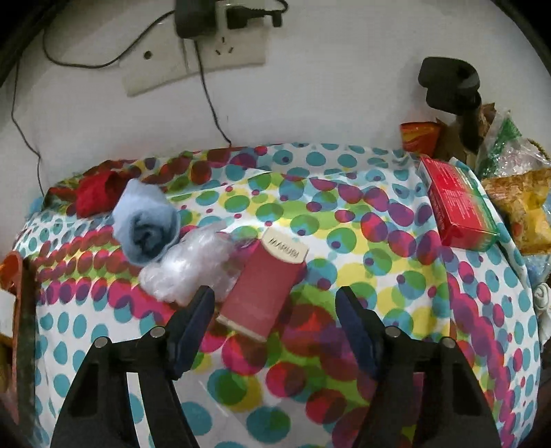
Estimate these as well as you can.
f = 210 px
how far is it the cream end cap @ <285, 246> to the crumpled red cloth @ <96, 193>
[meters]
0.229 m.
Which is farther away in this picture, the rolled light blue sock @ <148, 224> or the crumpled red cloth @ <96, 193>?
The crumpled red cloth.
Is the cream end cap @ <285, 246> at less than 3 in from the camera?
No.
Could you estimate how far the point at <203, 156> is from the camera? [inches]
9.6 in.
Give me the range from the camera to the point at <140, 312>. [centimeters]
13.0 cm.
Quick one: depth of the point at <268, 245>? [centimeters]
12.2 cm.
